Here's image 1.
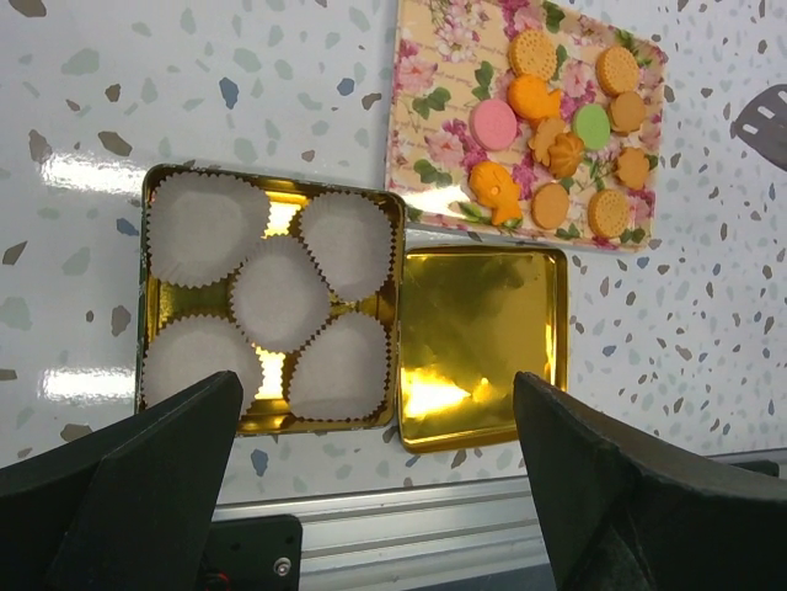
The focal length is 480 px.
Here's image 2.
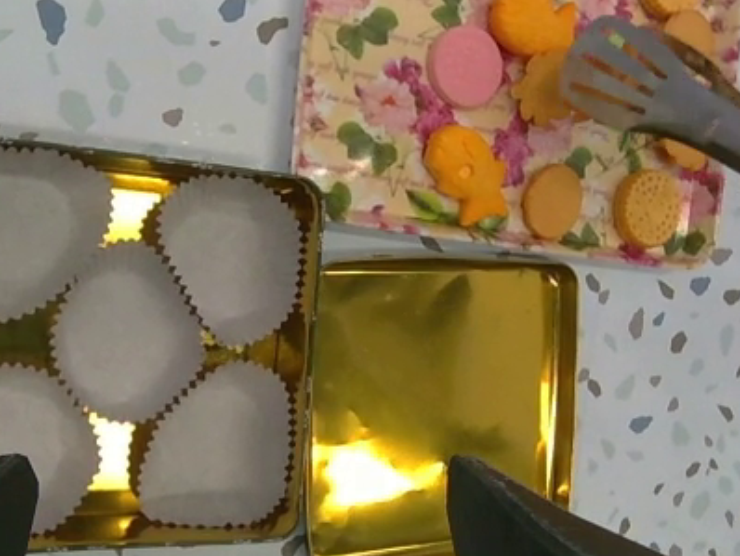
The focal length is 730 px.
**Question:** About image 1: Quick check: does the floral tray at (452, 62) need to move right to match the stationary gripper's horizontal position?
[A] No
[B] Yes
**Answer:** A

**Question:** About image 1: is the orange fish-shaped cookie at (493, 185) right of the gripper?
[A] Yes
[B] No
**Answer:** A

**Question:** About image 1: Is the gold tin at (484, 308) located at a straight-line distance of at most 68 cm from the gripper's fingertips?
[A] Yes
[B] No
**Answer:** A

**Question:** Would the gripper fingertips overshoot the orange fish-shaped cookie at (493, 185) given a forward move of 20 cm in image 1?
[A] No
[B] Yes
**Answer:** A

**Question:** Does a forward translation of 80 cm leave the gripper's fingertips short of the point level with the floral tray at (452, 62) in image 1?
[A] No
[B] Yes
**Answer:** A

